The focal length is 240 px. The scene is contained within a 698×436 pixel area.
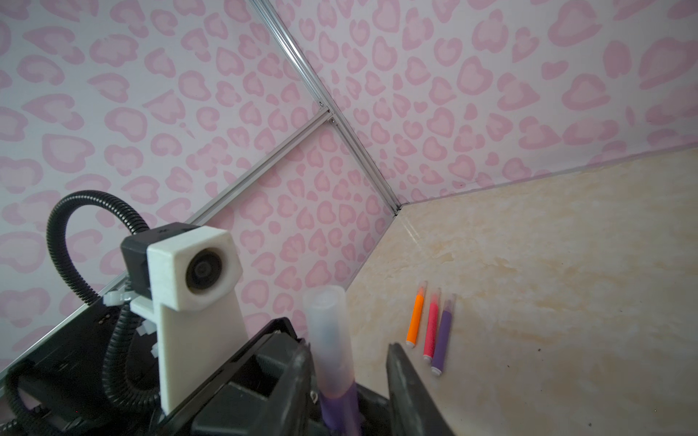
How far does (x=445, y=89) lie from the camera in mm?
569

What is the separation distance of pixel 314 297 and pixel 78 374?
0.164 m

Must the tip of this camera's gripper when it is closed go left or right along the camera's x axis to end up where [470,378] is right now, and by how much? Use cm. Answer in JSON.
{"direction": "right", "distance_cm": 17.0}

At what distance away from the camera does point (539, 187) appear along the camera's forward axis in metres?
0.512

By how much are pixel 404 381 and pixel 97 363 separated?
0.188m

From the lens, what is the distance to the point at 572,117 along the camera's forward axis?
1.524ft

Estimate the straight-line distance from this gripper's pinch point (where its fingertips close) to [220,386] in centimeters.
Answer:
7.5

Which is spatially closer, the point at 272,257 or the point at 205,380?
the point at 205,380

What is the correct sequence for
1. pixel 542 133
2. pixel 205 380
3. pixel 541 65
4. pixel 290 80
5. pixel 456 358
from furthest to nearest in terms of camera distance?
pixel 290 80, pixel 542 133, pixel 541 65, pixel 456 358, pixel 205 380

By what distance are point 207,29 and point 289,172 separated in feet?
1.298

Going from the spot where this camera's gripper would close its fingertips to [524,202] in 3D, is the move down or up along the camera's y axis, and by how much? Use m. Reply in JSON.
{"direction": "up", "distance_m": 0.082}

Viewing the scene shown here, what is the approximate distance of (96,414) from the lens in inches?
5.67

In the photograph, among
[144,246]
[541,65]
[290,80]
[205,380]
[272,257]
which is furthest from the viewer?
[290,80]

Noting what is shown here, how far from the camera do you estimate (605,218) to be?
378 mm

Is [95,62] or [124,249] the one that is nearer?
[124,249]

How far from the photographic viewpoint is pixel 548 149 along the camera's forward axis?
1.712ft

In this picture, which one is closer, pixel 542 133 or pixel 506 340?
pixel 506 340

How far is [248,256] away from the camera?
64.8 centimetres

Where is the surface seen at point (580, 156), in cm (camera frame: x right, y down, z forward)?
(47.2, -12.0, 49.3)

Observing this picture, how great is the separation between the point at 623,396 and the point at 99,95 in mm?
935

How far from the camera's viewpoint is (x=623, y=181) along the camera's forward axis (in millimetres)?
402

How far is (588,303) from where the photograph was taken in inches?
12.29

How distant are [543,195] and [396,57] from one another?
438 millimetres

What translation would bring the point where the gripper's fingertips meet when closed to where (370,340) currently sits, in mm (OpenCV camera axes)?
(50, 183, 407)

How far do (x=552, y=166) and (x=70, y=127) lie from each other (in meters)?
1.008

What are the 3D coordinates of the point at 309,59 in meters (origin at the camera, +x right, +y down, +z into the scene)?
(-0.115, -0.459, 0.750)

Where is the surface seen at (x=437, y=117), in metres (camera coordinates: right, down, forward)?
(0.233, -0.244, 0.624)
